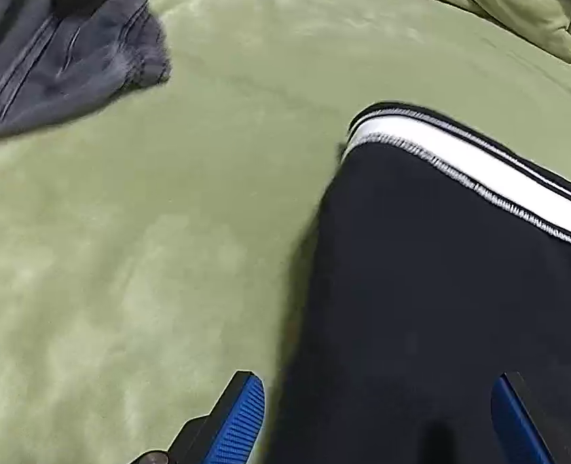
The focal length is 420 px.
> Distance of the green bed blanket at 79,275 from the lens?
Its depth is about 0.185 m.
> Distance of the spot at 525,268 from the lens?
Its depth is about 0.190 m.
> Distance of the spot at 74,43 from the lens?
Its depth is about 0.306 m.
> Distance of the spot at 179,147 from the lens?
Its depth is about 0.260 m.
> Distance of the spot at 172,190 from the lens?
Its depth is about 0.233 m.
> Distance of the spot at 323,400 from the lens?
Its depth is about 0.138 m.
